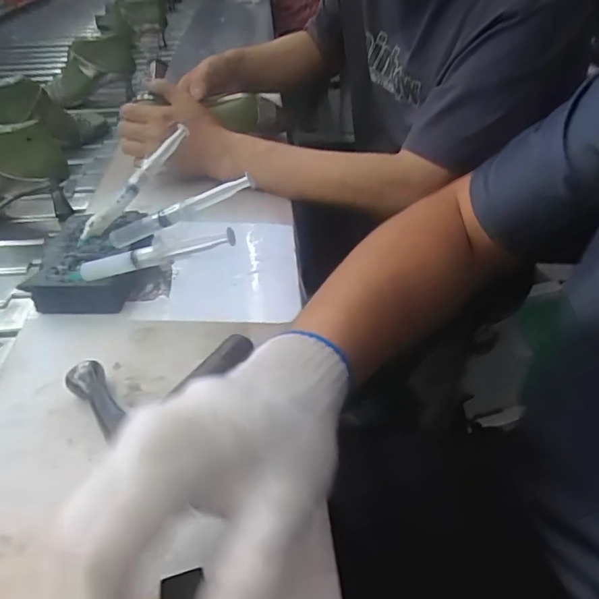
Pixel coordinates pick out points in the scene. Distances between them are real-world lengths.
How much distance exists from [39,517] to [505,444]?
16.07 inches

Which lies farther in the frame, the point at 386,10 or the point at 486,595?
the point at 386,10

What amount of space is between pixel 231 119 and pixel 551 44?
1.306 feet

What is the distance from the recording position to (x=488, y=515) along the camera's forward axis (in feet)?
1.622

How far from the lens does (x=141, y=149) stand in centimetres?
62.8

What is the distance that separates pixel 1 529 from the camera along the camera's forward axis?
31.5cm

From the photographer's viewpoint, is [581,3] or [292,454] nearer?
[292,454]

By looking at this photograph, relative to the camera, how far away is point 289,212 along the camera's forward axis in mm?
623

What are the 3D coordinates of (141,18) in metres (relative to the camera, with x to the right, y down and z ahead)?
(-0.467, -0.830, 1.524)

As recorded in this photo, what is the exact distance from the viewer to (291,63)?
2.956ft

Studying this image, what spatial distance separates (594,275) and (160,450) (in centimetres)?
23.8

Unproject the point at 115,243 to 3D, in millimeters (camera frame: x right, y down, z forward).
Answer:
(-175, -53, 492)

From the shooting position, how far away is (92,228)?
1.673 ft

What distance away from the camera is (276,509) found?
0.698 feet

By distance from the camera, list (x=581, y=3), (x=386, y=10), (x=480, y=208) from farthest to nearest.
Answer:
(x=386, y=10) → (x=581, y=3) → (x=480, y=208)

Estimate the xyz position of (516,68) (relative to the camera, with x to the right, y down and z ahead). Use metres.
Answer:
(0.237, -0.253, 0.564)

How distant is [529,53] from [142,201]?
0.465 metres

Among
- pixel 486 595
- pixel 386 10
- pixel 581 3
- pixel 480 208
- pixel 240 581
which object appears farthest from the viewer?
pixel 386 10

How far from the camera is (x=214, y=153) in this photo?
24.81 inches

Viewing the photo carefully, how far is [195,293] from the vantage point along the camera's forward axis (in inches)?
19.45

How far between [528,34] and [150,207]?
0.465 meters

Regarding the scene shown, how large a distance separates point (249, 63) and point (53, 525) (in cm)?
70.6

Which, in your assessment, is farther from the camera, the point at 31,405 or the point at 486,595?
the point at 486,595
